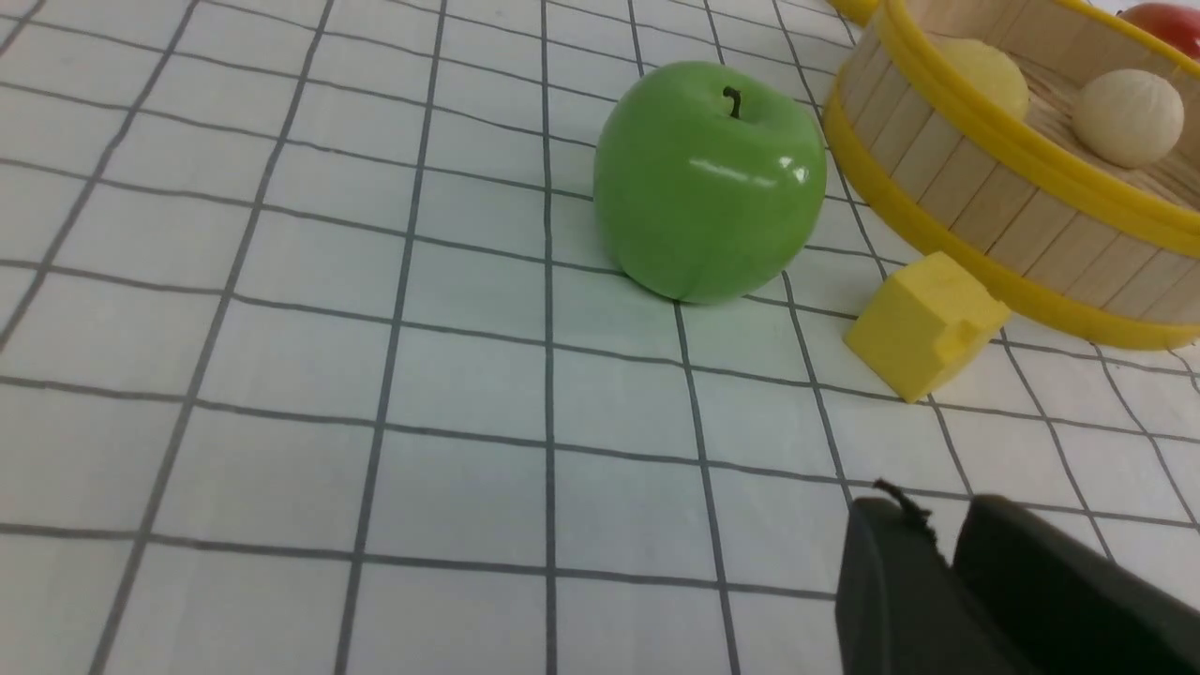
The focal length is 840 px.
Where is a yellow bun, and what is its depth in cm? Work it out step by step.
Pixel: (977, 59)
Edges: (951, 38), (1029, 103)
Size in pixels = sqrt((1029 - 951)**2 + (103 - 38)**2) = 102 px
Physical size ~ 4.5 cm
Depth = focal length * physical size / size in pixels = 840 * 4.5 / 102 = 37.1 cm
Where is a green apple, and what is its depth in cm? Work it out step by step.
Pixel: (710, 151)
Edges: (653, 291), (755, 79)
Size in pixels = sqrt((755 - 653)**2 + (291 - 79)**2) = 235 px
Physical size ~ 7.8 cm
Depth = focal length * physical size / size in pixels = 840 * 7.8 / 235 = 27.9 cm
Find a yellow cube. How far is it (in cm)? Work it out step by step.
Pixel: (931, 320)
Edges: (877, 374), (970, 275)
Size in pixels = sqrt((970 - 877)**2 + (374 - 275)**2) = 136 px
Physical size ~ 4.7 cm
Depth = focal length * physical size / size in pixels = 840 * 4.7 / 136 = 29.0 cm
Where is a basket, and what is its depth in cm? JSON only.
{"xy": [1069, 228], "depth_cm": 33.4}
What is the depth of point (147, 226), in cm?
25.8
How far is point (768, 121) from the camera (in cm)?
27.5
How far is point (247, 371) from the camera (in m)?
0.233
